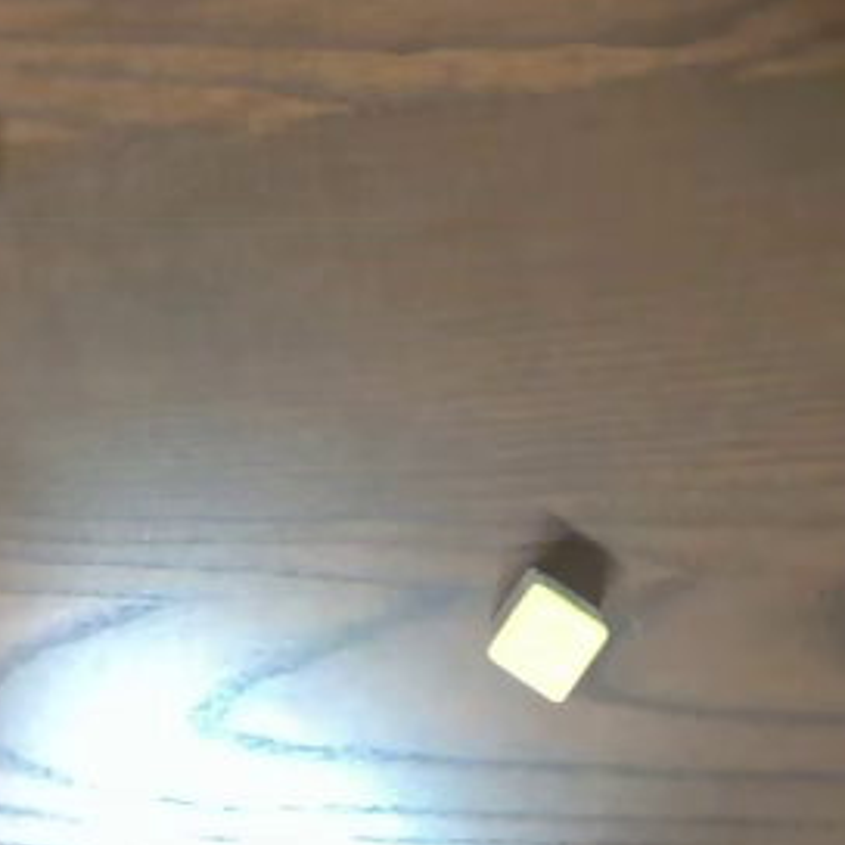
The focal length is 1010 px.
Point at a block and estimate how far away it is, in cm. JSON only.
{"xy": [554, 632], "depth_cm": 33.7}
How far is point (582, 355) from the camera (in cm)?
36.9
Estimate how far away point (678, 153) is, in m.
0.37
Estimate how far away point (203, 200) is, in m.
0.38
